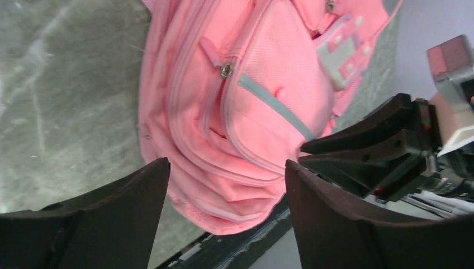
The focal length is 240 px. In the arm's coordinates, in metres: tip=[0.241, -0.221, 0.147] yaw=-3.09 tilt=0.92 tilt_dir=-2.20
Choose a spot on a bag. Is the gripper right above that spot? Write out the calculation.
Bag: at (254, 66)
Where the gripper would land: (175, 141)
Offset right in the image ≈ 0.059 m
Offset up in the image ≈ 0.062 m
Image right, in the arm's axes = (cos(yaw), sin(yaw)) = (cos(-3.09), sin(-3.09)) = (-0.999, -0.052)
Image up, in the arm's axes = (-sin(yaw), cos(yaw)) = (0.052, -0.999)
Move = offset right * image right + offset up * image up = 0.059 * (-0.999, -0.052) + 0.062 * (0.052, -0.999) = (-0.056, -0.065) m
New position = tip + move = (0.241, -0.221) + (-0.056, -0.065) = (0.185, -0.286) m
Length of the move = sqrt((-0.056)^2 + (-0.065)^2) = 0.086 m
Lined up (within 0.02 m)? 0.086 >= 0.02, so no
